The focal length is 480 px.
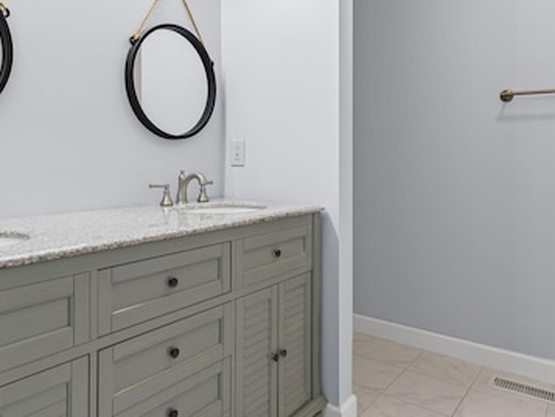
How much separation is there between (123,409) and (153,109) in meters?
1.13

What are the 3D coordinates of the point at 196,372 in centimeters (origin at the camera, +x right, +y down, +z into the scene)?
(-23, 45, 137)

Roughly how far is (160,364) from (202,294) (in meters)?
0.22

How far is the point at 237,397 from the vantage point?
5.00ft

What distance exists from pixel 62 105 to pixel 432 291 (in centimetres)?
210

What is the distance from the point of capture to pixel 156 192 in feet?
6.30

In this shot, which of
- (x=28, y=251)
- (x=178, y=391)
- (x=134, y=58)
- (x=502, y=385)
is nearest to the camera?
(x=28, y=251)

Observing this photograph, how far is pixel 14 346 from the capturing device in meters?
0.93

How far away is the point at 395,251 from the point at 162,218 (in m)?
1.68

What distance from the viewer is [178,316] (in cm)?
129

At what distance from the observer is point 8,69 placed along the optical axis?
1369 millimetres

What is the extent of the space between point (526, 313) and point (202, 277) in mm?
1810

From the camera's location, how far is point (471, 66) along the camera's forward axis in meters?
2.50

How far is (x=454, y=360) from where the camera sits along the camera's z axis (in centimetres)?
265

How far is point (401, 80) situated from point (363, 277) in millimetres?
1170

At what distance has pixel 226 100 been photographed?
7.13 ft

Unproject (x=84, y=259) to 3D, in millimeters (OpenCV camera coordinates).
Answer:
(-423, 109, 1043)

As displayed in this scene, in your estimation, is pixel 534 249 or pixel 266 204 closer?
pixel 266 204

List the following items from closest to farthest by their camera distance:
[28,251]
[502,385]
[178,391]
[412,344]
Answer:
[28,251], [178,391], [502,385], [412,344]

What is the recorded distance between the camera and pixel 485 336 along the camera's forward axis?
8.46 feet

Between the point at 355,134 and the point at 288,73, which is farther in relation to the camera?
the point at 355,134

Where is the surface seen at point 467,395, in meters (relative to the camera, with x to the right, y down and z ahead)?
(0.83, 0.82, 2.27)
